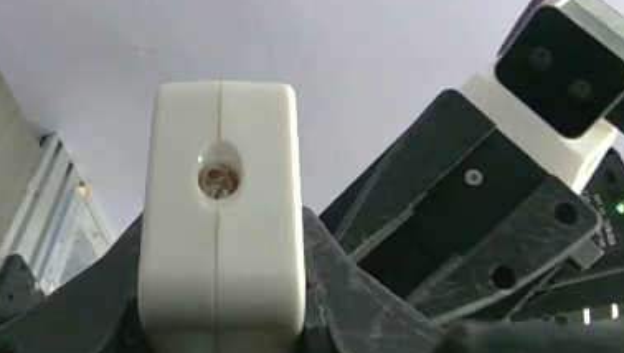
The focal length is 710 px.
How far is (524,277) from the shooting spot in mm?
242

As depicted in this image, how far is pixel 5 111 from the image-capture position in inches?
27.48

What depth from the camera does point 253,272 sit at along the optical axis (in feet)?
0.278

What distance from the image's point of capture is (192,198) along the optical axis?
8.8cm

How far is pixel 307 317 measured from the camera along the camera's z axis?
3.49 inches

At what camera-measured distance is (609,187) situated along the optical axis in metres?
0.330

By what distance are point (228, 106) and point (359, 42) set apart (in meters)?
0.700

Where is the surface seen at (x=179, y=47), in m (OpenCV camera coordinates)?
(-0.145, -0.140, 0.756)

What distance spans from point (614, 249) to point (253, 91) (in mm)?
277

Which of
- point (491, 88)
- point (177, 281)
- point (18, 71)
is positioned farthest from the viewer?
point (18, 71)

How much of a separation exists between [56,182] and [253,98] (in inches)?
28.78

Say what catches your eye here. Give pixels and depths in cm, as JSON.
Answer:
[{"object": "long white remote control", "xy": [220, 207], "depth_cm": 8.8}]

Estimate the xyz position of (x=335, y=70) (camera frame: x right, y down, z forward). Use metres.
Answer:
(0.024, -0.119, 0.793)

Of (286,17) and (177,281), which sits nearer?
(177,281)

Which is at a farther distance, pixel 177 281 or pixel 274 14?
pixel 274 14

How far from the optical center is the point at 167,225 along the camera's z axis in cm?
8.7

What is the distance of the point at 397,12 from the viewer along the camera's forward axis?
768 millimetres

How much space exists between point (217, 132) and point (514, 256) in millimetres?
172
